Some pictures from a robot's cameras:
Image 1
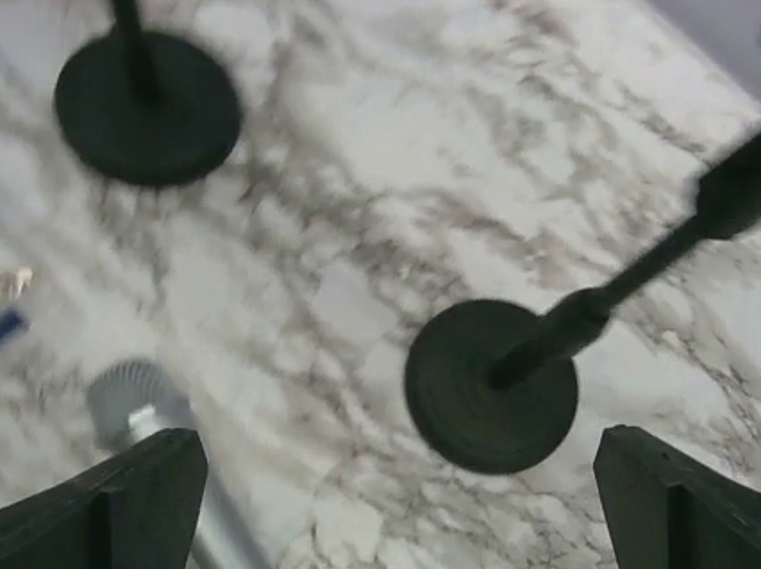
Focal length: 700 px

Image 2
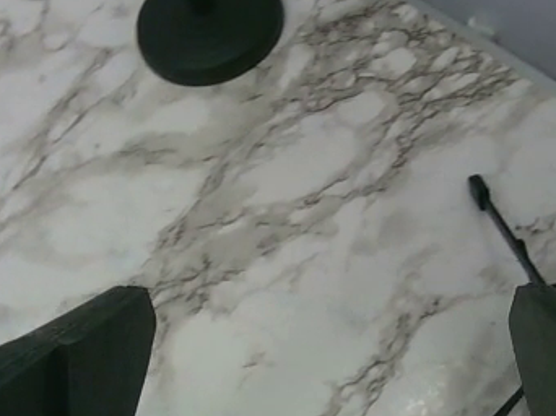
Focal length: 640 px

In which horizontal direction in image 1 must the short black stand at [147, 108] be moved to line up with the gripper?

Right

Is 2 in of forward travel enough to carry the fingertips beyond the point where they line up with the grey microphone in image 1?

No

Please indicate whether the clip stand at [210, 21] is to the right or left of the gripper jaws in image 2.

Left

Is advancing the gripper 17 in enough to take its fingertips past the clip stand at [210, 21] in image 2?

Yes

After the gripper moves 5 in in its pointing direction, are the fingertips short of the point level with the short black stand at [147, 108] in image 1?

Yes

